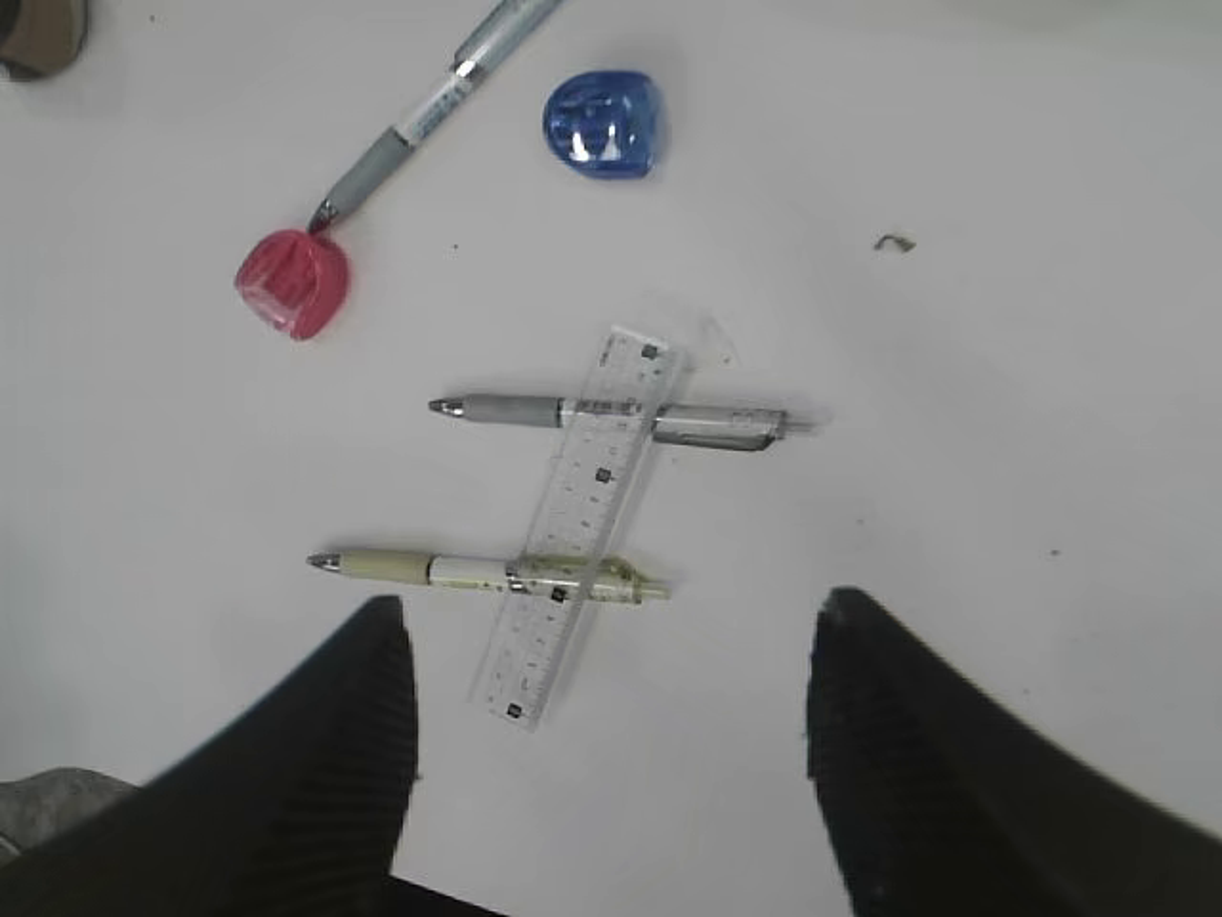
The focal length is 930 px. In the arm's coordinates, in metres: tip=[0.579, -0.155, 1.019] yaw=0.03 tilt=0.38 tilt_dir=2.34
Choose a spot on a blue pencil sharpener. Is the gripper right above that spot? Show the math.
Blue pencil sharpener: at (600, 119)
Going straight down, the gripper lands at: (758, 398)
Gap right in the picture ≈ -0.058 m
Gap up in the picture ≈ 0.101 m
Picture right, in the arm's axes = (cos(yaw), sin(yaw)) = (cos(0.03), sin(0.03)) = (1.000, 0.030)
Picture up, in the arm's axes = (-sin(yaw), cos(yaw)) = (-0.030, 1.000)
Move = gap right × picture right + gap up × picture up = -0.058 × (1.000, 0.030) + 0.101 × (-0.030, 1.000) = (-0.061, 0.099) m
New position = tip + move = (0.579, -0.155) + (-0.061, 0.099) = (0.518, -0.056) m
Length of the move = √((-0.061)² + 0.099²) = 0.116 m
Lined up (within 0.02 m)? 0.116 ≥ 0.02, so no
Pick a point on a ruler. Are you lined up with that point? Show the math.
Ruler: at (638, 367)
Going straight down, the gripper lands at: (758, 398)
Gap right in the picture ≈ -0.043 m
Gap up in the picture ≈ 0.012 m
Picture right, in the arm's axes = (cos(yaw), sin(yaw)) = (cos(0.03), sin(0.03)) = (1.000, 0.030)
Picture up, in the arm's axes = (-sin(yaw), cos(yaw)) = (-0.030, 1.000)
Move = gap right × picture right + gap up × picture up = -0.043 × (1.000, 0.030) + 0.012 × (-0.030, 1.000) = (-0.043, 0.011) m
New position = tip + move = (0.579, -0.155) + (-0.043, 0.011) = (0.536, -0.144) m
Length of the move = √((-0.043)² + 0.011²) = 0.044 m
Lined up (within 0.02 m)? 0.044 ≥ 0.02, so no
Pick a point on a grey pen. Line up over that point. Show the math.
Grey pen: at (499, 37)
Going straight down, the gripper lands at: (758, 398)
Gap right in the picture ≈ -0.101 m
Gap up in the picture ≈ 0.135 m
Picture right, in the arm's axes = (cos(yaw), sin(yaw)) = (cos(0.03), sin(0.03)) = (1.000, 0.030)
Picture up, in the arm's axes = (-sin(yaw), cos(yaw)) = (-0.030, 1.000)
Move = gap right × picture right + gap up × picture up = -0.101 × (1.000, 0.030) + 0.135 × (-0.030, 1.000) = (-0.105, 0.132) m
New position = tip + move = (0.579, -0.155) + (-0.105, 0.132) = (0.474, -0.023) m
Length of the move = √((-0.105)² + 0.132²) = 0.169 m
Already lined up (within 0.02 m)? 0.169 ≥ 0.02, so no
